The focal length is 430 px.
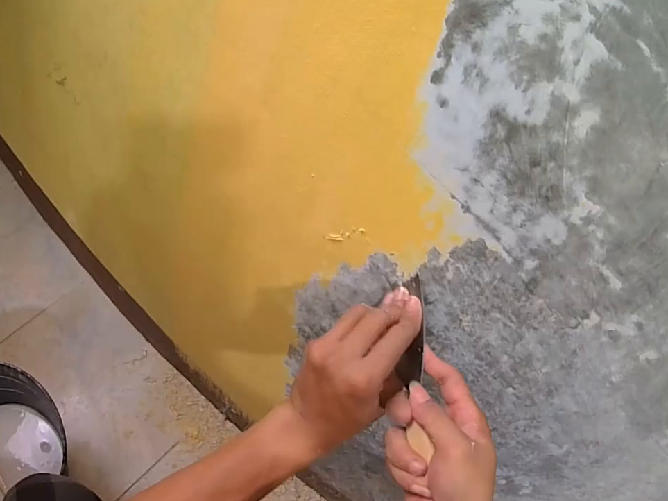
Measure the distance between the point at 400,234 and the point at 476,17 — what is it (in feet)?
0.578

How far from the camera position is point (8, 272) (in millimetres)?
738

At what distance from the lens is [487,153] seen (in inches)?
10.33

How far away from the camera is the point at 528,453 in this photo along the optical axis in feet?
1.233

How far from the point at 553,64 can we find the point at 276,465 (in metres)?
0.338

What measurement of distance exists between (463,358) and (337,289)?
136mm

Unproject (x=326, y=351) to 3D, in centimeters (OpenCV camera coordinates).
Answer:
(-0.5, 7.5, 31.0)

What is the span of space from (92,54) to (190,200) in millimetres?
241

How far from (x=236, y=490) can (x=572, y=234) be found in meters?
0.301

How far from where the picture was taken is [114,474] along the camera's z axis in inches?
24.34

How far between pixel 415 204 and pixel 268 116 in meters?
0.144

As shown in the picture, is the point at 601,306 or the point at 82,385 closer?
the point at 601,306

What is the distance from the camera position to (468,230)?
301 millimetres

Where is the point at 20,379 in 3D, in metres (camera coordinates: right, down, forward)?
(-0.450, 0.186, 0.473)

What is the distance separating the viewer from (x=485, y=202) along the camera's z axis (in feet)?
0.923

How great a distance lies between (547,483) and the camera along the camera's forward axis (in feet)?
1.248

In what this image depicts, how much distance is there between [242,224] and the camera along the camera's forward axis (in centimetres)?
44.3

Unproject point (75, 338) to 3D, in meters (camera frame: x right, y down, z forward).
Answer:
(-0.529, 0.181, 0.748)

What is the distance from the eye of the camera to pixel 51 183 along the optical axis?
0.731 meters
